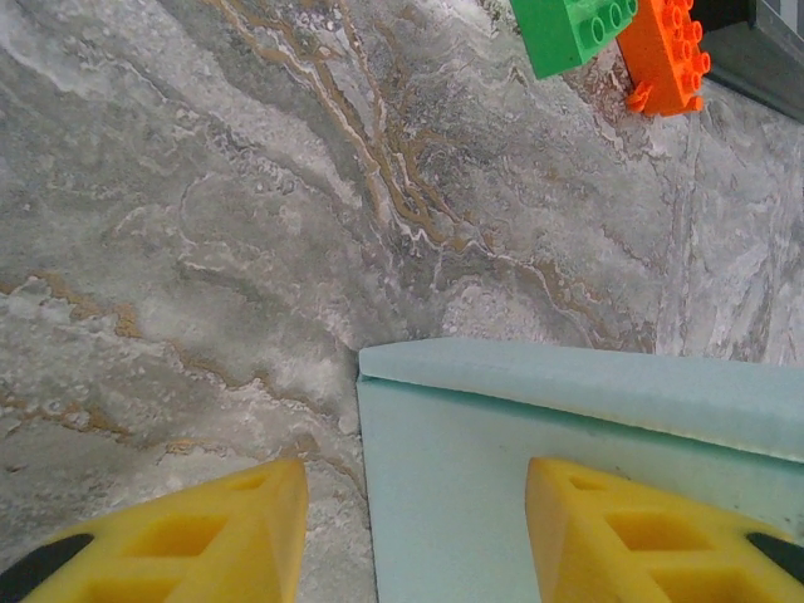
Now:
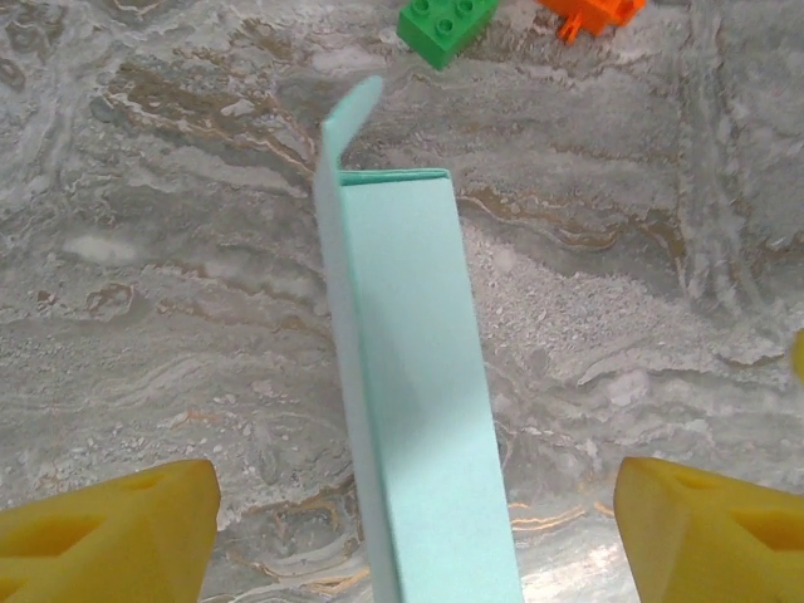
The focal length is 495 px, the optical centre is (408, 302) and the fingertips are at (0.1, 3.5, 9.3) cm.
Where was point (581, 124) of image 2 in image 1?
[622, 210]
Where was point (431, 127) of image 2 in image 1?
[518, 155]
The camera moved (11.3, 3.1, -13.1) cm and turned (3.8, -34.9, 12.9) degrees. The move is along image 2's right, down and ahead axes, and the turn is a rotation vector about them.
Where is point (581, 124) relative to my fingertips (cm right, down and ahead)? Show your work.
Match in image 1: (622, 210)
Lens distortion: small
Without the rotation = (622, 210) rotated by (-3.8, 34.9, -12.9) degrees = (1136, 68)
Disparity in x = 1136 - 581 = 555 px
Pixels from centre = 1136 - 408 = 728 px
Depth = (focal length * move right - pixels from centre * move ahead) / disparity = (495 * 11.3 - 728 * (-13.1)) / 555 = (5593.5 - (-9536.8)) / 555 = 15130.3 / 555 = 27.3 cm
Right of the camera = (x - centre x) * depth / focal length = (581 - 408) * 27.3 / 495 = 9.5 cm
Down from the camera = (y - centre y) * depth / focal length = (124 - 302) * 27.3 / 495 = -9.8 cm
From the fingertips = (right, down, depth) - fingertips = (9.5, -9.8, 27.3) - (0.1, 3.5, 9.3) = (9.4, -13.3, 18.0) cm
Between the fingers? no
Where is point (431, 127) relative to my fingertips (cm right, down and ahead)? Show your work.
Match in image 1: (518, 155)
Lens distortion: small
Without the rotation = (518, 155) rotated by (-3.8, 34.9, -12.9) degrees = (877, 69)
Disparity in x = 877 - 431 = 446 px
Pixels from centre = 877 - 408 = 469 px
Depth = (focal length * move right - pixels from centre * move ahead) / disparity = (495 * 11.3 - 469 * (-13.1)) / 446 = (5593.5 - (-6143.9)) / 446 = 11737.4 / 446 = 26.3 cm
Right of the camera = (x - centre x) * depth / focal length = (431 - 408) * 26.3 / 495 = 1.2 cm
Down from the camera = (y - centre y) * depth / focal length = (127 - 302) * 26.3 / 495 = -9.3 cm
From the fingertips = (right, down, depth) - fingertips = (1.2, -9.3, 26.3) - (0.1, 3.5, 9.3) = (1.1, -12.8, 17.0) cm
Between the fingers? no
